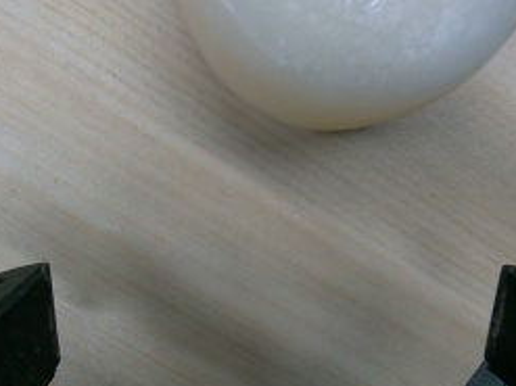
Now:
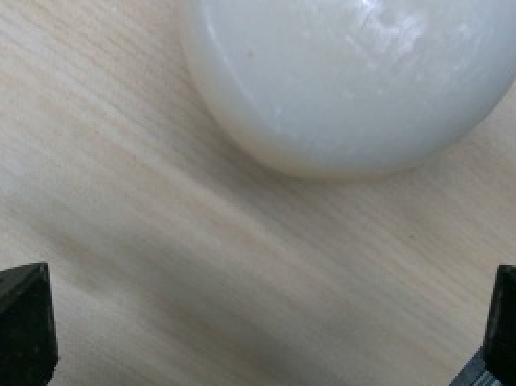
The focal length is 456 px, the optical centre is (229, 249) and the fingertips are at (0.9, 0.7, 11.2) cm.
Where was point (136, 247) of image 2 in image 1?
[142, 221]
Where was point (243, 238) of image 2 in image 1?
[254, 207]
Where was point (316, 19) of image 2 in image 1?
out of view
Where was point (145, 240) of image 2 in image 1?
[151, 214]
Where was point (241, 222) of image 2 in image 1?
[250, 189]
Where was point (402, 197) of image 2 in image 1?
[420, 152]
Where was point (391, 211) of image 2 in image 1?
[411, 169]
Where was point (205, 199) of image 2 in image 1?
[212, 166]
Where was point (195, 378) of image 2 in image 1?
[212, 362]
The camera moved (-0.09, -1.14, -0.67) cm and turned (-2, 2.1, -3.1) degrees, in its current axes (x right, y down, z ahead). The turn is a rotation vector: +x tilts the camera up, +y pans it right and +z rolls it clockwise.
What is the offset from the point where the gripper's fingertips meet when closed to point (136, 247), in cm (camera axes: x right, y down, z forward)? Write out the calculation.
In image 1: (142, 221)
Lens distortion: small
Without the rotation = (142, 221) rotated by (2, -2.1, 3.1) degrees = (126, 200)
Parallax in y = 200 - 247 = -47 px
Pixels from centre = 200 - 249 = -49 px
Depth = (focal length * move down - pixels from centre * move ahead) / parallax = (456 * (-1.14) - (-49) * (-0.67)) / (-47) = (-519.84 - 32.83) / (-47) = -552.67 / (-47) = 11.8 cm
Right of the camera = (x - centre x) * depth / focal length = (136 - 229) * 11.8 / 456 = -2.4 cm
Down from the camera = (y - centre y) * depth / focal length = (247 - 249) * 11.8 / 456 = -0.1 cm
From the fingertips = (right, down, depth) - fingertips = (-2.4, -0.1, 11.8) - (0.9, 0.7, 11.2) = (-3.3, -0.8, 0.6) cm
If I closed now, would that point be between the fingertips? maybe
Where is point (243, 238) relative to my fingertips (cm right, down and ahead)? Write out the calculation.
In image 1: (254, 207)
Lens distortion: small
Without the rotation = (254, 207) rotated by (2, -2.1, 3.1) degrees = (240, 192)
Parallax in y = 192 - 238 = -46 px
Pixels from centre = 192 - 249 = -57 px
Depth = (focal length * move down - pixels from centre * move ahead) / parallax = (456 * (-1.14) - (-57) * (-0.67)) / (-46) = (-519.84 - 38.19) / (-46) = -558.03 / (-46) = 12.1 cm
Right of the camera = (x - centre x) * depth / focal length = (243 - 229) * 12.1 / 456 = 0.4 cm
Down from the camera = (y - centre y) * depth / focal length = (238 - 249) * 12.1 / 456 = -0.3 cm
From the fingertips = (right, down, depth) - fingertips = (0.4, -0.3, 12.1) - (0.9, 0.7, 11.2) = (-0.5, -1.0, 0.9) cm
If I closed now, would that point be between the fingertips? maybe
